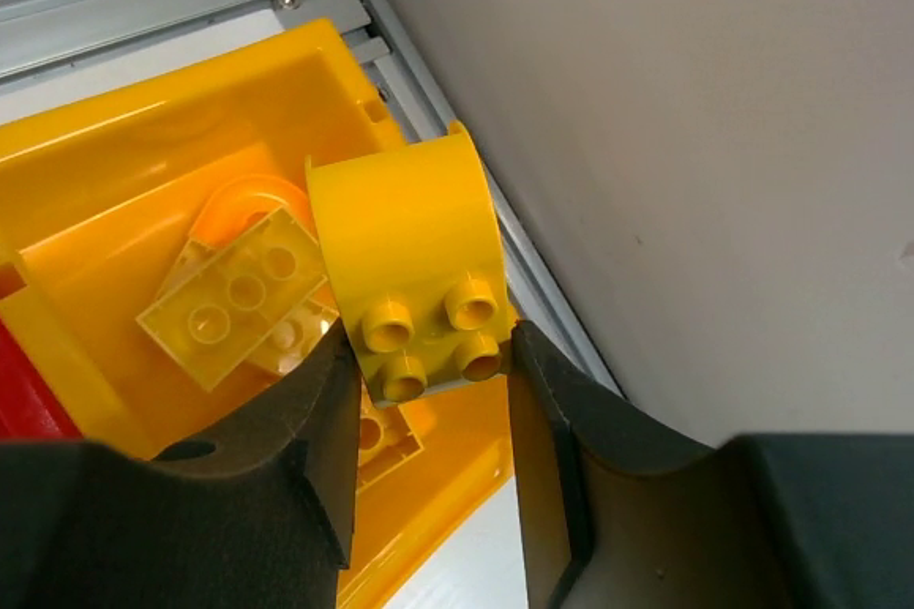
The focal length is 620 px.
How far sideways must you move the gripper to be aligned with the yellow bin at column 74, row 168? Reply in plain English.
Estimate: 3.9 inches left.
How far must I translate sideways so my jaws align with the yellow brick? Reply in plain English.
Roughly 0.2 inches left.
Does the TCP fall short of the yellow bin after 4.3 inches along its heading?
No.
